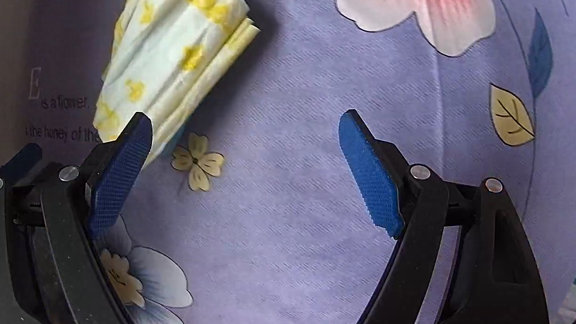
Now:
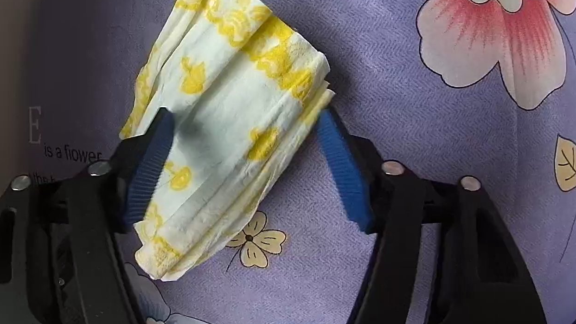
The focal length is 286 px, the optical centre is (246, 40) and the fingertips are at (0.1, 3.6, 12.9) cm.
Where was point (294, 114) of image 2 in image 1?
[217, 36]
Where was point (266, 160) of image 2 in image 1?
[198, 75]
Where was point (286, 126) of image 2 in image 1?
[211, 45]
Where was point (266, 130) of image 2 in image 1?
[194, 46]
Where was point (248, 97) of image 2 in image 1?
[184, 24]
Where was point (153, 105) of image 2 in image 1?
[123, 41]
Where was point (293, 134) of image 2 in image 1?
[221, 56]
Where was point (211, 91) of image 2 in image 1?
[159, 22]
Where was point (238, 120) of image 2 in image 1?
[176, 41]
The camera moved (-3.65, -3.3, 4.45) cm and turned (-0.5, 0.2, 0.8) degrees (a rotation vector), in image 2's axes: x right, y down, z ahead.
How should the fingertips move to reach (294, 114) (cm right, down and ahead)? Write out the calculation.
Same point in image 1: (217, 36)
Lens distortion: small
With the camera's turn undone = (217, 36) rotated by (0.5, -0.2, -0.8) degrees = (216, 34)
Parallax in y = 34 − 114 = -80 px
Pixels from centre = 34 − 40 = -6 px
Depth = (focal length × move down − pixels from centre × move ahead) ÷ parallax = (286 × (-3.3) − (-6) × 4.45) ÷ (-80) = (-943.8 − (-26.7)) ÷ (-80) = -917.1 ÷ (-80) = 11.5 cm
Right of the camera = (x − centre x) × depth ÷ focal length = (294 − 246) × 11.5 ÷ 286 = 1.9 cm
Down from the camera = (y − centre y) × depth ÷ focal length = (114 − 40) × 11.5 ÷ 286 = 3.0 cm
From the fingertips = (right, down, depth) − fingertips = (1.9, 3.0, 11.5) − (0.1, 3.6, 12.9) = (1.8, -0.6, -1.4) cm
Between the fingers? yes
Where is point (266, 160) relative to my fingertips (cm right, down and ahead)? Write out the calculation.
Same point in image 1: (198, 75)
Lens distortion: too large to triangulate
Estimated depth ≈ 11.2 cm
Right of the camera ≈ 0.9 cm
Down from the camera ≈ 5.0 cm
From the fingertips = (right, down, depth) − fingertips = (0.9, 5.0, 11.2) − (0.1, 3.6, 12.9) = (0.8, 1.4, -1.7) cm
Between the fingers? yes
